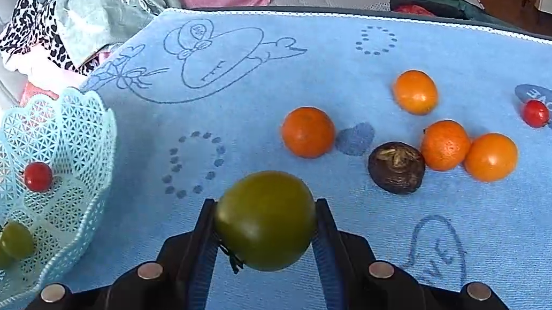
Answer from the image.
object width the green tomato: 32 mm
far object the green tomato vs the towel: The towel
